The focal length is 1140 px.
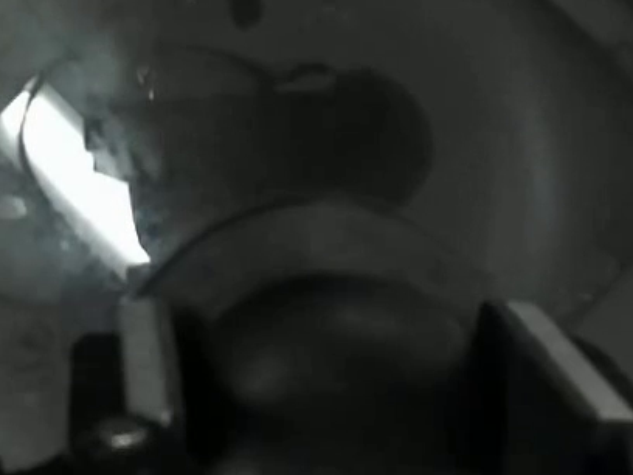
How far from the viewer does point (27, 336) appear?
20.9 cm

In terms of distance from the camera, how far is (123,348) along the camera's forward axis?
15.0 centimetres

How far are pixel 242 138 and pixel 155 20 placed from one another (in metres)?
0.028

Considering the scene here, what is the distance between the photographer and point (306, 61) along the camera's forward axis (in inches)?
8.48

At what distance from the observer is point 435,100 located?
22.1 cm

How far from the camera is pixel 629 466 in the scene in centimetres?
13.1

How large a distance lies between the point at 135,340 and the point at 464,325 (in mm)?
48

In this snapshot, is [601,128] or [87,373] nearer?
[87,373]

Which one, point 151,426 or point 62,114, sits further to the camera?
point 62,114

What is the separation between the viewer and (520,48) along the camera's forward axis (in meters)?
0.223

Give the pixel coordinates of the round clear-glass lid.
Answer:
(289, 126)

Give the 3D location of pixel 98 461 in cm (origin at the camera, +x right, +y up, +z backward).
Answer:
(-2.3, -2.4, -11.8)

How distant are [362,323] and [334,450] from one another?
18 millimetres

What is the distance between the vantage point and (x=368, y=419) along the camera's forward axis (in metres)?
0.158

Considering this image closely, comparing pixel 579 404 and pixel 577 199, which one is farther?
pixel 577 199

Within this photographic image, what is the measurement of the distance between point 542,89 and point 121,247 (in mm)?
84

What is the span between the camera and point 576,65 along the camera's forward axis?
0.224 metres

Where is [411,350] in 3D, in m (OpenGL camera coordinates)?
(0.012, -0.015, -0.160)
